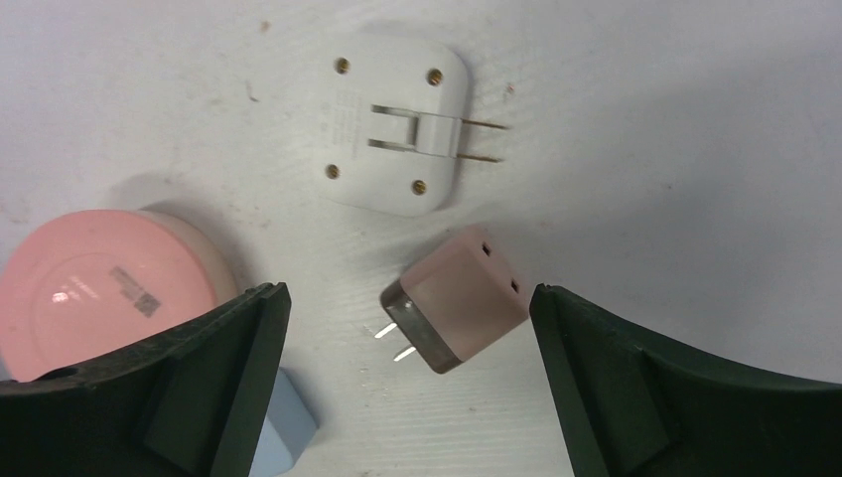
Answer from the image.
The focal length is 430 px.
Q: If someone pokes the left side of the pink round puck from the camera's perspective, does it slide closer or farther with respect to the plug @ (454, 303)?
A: closer
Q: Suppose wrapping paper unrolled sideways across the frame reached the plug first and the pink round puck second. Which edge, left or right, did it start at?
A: right
